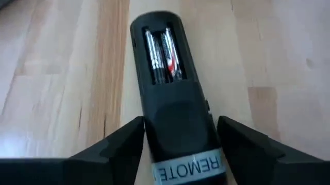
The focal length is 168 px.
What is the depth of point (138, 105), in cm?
11.9
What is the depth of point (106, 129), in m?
0.114
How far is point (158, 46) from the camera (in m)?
0.108
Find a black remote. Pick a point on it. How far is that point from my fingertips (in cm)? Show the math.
Where the fingertips would meet: at (181, 123), depth ≈ 11.0 cm
Black remote: at (172, 103), depth ≈ 9.3 cm
Ahead = object depth − fingertip depth = 9.3 − 11.0 = -1.7 cm
Right of the fingertips ≈ -0.6 cm
Down from the fingertips ≈ -1.4 cm
Distance = √(ahead² + right² + down²) = √((-1.7)² + (-0.6)² + (-1.4)²) = 2.3 cm
